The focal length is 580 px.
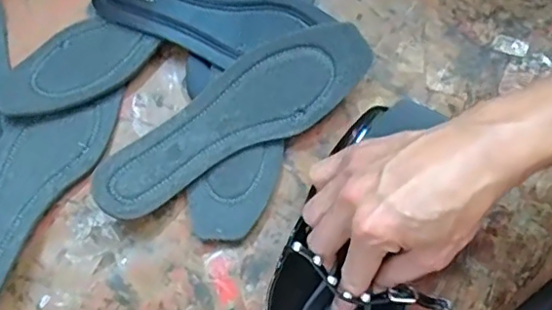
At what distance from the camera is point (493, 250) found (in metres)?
0.434

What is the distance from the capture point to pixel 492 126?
1.102ft

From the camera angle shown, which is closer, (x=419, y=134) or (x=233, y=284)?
(x=419, y=134)

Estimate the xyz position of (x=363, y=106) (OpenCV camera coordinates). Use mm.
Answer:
(73, -40, 479)

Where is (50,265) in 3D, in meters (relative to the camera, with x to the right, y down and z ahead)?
(-0.171, 0.084, 0.436)

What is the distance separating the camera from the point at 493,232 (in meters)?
0.439

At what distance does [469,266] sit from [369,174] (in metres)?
0.134

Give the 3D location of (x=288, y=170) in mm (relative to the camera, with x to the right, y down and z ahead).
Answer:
(10, 12, 465)

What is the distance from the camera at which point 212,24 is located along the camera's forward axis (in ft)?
1.568

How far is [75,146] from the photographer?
0.458 metres

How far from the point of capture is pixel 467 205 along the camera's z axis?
1.092ft

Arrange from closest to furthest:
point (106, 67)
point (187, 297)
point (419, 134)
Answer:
point (419, 134), point (187, 297), point (106, 67)

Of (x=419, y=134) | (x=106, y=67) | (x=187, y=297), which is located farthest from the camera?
(x=106, y=67)

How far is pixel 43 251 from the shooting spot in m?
0.440

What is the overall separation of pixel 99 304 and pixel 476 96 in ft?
1.112

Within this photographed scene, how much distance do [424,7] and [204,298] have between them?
30.5 cm

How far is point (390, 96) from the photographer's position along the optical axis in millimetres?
479

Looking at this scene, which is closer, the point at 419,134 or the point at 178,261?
the point at 419,134

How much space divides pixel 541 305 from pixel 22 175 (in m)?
0.449

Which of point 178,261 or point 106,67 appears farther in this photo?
point 106,67

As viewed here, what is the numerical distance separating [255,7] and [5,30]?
0.222 meters

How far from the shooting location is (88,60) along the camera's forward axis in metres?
0.481

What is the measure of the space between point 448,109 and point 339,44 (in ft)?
0.348
